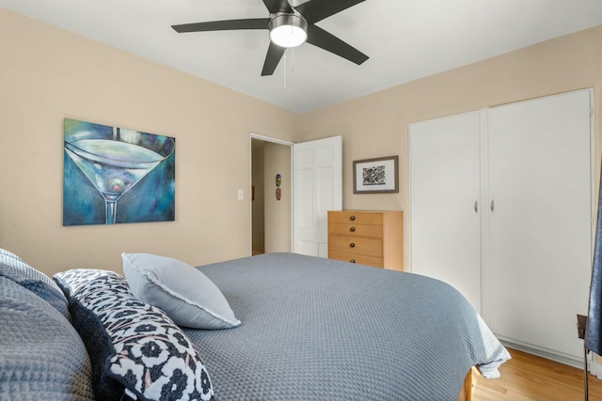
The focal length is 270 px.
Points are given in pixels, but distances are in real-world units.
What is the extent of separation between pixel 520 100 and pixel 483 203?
89 centimetres

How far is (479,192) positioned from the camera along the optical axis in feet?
7.98

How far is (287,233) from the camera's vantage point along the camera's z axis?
13.7 feet

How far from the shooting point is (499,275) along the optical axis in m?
2.33

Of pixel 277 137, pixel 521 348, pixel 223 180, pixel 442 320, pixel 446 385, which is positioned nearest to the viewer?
pixel 446 385

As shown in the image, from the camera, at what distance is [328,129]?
3.65 meters

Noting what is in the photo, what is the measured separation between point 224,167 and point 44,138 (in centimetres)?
147

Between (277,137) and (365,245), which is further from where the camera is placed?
(277,137)

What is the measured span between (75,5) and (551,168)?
11.7 feet

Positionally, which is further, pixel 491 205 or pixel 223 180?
pixel 223 180

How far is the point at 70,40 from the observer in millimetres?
2066

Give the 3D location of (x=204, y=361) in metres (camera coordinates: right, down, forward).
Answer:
(-0.26, 0.43, 0.73)

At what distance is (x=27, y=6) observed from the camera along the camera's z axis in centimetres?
180

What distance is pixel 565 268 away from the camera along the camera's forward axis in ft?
6.73

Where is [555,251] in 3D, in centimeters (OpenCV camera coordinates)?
(195, 39, 209)

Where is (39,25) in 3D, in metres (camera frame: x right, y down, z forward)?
(-1.86, -1.24, 1.94)

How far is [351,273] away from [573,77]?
7.44 ft

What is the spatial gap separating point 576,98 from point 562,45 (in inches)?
17.3

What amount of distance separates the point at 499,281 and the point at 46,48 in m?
3.97

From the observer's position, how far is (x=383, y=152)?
10.2 ft

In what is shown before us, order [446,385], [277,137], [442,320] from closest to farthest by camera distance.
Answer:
[446,385] → [442,320] → [277,137]

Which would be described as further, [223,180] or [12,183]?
[223,180]

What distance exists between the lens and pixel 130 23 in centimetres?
198
